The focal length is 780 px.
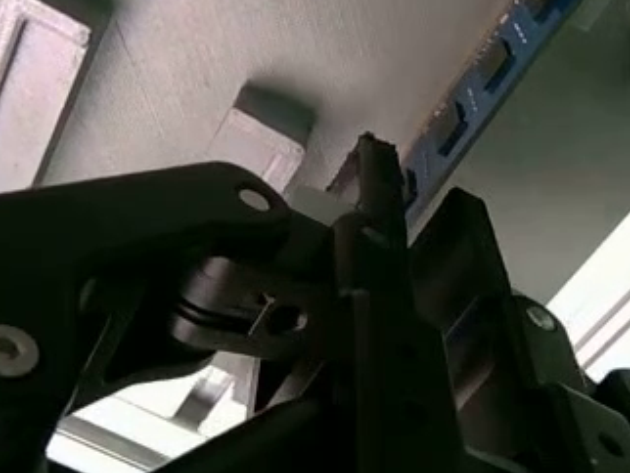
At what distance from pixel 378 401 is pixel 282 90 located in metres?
0.099

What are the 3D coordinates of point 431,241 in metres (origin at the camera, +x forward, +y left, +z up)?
(0.145, -0.022, -0.001)

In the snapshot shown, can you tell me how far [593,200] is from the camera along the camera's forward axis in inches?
6.87

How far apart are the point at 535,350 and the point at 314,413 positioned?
0.128 feet

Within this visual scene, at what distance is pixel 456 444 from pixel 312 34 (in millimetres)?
103

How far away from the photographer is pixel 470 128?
142 mm

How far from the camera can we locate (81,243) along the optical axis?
0.290 feet

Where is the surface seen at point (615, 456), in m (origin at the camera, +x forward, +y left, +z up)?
(0.088, -0.035, -0.026)

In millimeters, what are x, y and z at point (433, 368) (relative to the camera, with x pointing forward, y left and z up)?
(91, -14, -16)

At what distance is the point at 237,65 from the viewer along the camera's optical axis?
0.540ft

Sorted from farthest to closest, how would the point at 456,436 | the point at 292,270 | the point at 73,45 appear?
the point at 73,45 > the point at 292,270 > the point at 456,436

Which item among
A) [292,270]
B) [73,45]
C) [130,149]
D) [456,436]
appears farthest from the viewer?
[130,149]

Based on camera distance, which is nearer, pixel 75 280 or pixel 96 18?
pixel 75 280

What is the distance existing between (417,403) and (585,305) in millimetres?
126

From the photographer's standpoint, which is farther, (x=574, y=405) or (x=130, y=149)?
(x=130, y=149)

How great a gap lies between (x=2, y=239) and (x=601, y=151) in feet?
0.424

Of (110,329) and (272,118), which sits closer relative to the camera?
(110,329)

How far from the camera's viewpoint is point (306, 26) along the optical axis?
0.159m

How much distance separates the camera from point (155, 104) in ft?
0.560

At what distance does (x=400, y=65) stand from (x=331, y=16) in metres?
0.017

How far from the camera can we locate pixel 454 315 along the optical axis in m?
0.129

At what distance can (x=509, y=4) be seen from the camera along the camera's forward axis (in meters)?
0.153

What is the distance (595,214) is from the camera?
176 millimetres
